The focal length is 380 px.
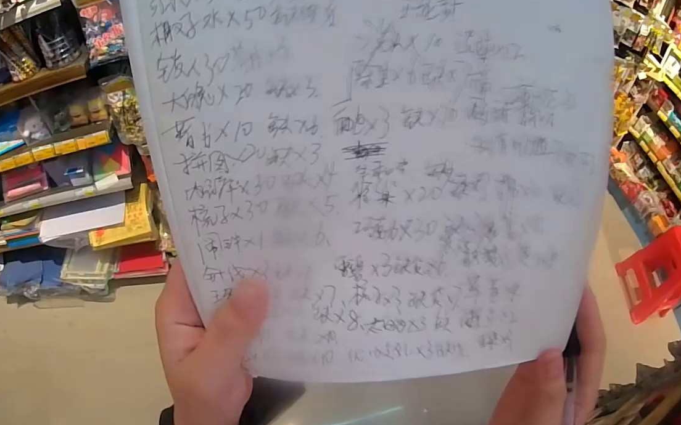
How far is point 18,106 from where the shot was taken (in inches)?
36.50

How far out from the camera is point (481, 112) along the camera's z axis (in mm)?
130

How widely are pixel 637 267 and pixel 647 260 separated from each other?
9.3 centimetres

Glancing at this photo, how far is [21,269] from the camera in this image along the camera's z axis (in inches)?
53.07

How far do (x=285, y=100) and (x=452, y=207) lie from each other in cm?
7.5

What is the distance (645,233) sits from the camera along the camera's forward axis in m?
2.169

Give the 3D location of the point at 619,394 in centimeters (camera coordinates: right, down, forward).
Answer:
(100.3, 61.7, 94.1)

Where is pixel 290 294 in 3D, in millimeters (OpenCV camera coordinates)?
(-21, 35, 157)

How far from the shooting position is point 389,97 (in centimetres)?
12.7

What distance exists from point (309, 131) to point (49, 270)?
1.820 m

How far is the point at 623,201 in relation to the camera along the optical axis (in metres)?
2.271

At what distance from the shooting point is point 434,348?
0.165 metres

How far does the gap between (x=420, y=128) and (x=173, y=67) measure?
8.7 cm

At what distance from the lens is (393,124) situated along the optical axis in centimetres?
13.1

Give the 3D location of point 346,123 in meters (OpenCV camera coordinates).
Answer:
(0.002, -0.030, 0.128)

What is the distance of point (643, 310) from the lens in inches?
68.46

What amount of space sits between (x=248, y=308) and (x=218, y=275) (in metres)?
0.018
